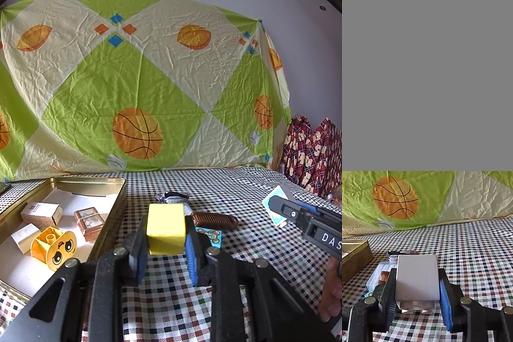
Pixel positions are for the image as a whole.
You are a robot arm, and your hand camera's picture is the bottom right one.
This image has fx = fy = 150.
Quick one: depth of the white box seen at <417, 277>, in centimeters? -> 10.2
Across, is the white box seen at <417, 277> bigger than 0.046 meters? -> No.
